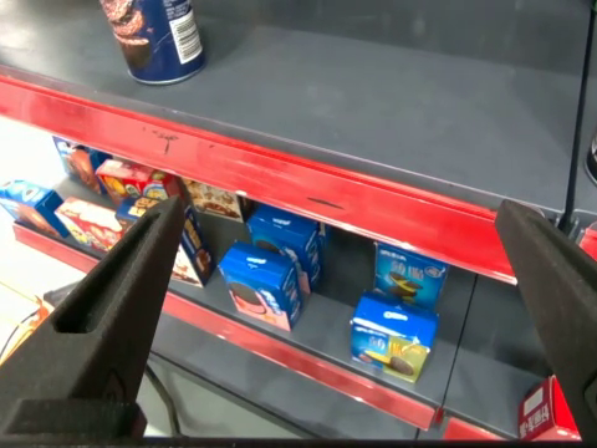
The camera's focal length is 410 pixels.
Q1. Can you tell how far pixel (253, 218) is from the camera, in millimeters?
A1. About 596 millimeters

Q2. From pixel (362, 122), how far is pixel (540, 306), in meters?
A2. About 0.206 meters

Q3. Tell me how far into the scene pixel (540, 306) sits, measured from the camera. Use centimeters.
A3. About 9.9 centimeters

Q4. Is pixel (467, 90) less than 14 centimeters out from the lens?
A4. No

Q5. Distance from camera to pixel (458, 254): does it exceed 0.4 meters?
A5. No

